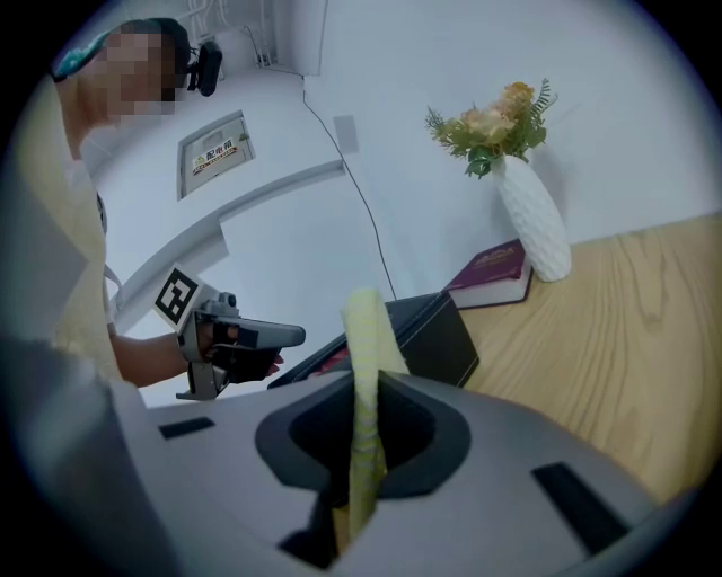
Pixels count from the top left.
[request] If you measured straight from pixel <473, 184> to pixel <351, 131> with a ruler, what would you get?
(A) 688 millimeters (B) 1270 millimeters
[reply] A
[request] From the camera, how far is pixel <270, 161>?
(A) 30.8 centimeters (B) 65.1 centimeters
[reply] B
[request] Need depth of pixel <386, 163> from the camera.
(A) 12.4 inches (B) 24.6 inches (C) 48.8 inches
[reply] B
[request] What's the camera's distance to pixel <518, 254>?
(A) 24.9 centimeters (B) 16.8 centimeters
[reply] A
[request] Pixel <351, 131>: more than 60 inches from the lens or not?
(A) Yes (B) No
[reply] B
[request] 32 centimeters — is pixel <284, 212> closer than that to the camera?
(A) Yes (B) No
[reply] B
